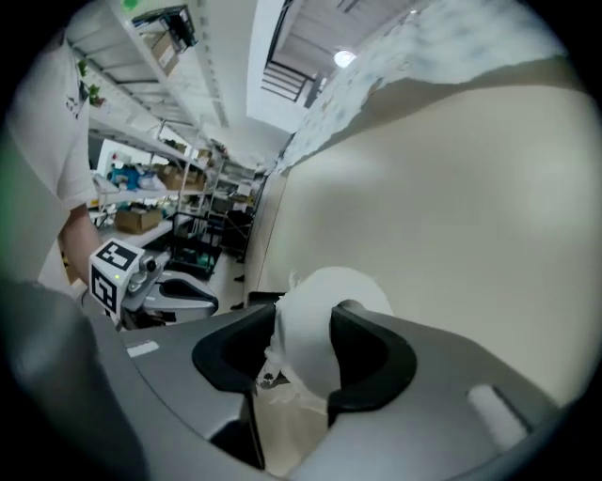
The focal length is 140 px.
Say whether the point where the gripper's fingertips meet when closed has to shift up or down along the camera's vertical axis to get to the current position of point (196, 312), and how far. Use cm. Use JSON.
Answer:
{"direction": "down", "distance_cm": 4.8}

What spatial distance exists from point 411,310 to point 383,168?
0.16 meters

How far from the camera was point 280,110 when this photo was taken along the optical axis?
2.08 meters

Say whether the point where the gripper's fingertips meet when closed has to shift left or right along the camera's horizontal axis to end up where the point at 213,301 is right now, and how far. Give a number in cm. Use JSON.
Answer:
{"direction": "left", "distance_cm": 11.8}

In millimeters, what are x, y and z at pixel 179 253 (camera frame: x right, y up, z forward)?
(-1624, -231, 1548)

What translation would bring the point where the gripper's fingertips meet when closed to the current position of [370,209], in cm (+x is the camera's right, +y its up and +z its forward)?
(9.5, 8.6, 6.1)

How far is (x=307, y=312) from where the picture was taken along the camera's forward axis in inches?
3.64

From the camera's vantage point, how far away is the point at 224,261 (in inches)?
90.92

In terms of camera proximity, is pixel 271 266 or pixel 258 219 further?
pixel 258 219

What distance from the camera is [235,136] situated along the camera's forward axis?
2.90 metres

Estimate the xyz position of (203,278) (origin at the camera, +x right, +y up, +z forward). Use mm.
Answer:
(-1294, -569, 1634)

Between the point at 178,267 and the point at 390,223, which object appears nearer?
the point at 390,223

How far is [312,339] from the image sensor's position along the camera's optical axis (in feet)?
0.27

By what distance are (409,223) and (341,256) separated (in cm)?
10.2

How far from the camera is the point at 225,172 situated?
3.10 metres

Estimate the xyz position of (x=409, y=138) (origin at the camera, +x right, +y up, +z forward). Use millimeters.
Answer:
(129, 115, 123)

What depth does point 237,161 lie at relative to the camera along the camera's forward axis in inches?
118.78

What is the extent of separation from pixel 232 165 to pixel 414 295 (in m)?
3.91

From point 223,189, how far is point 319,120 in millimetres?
3493

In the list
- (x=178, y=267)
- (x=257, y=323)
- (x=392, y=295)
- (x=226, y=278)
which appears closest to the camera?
(x=257, y=323)

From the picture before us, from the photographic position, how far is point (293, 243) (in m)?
0.39

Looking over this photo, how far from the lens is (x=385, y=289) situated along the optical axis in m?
0.12

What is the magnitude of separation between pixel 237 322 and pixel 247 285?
1.46 metres

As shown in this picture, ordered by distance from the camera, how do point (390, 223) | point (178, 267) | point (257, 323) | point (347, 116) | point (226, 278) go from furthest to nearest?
point (226, 278) > point (178, 267) > point (347, 116) > point (390, 223) > point (257, 323)

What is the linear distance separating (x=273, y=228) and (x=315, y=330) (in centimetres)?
67.5

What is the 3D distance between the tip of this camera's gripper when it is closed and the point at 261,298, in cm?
18.7

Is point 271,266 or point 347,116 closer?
point 347,116
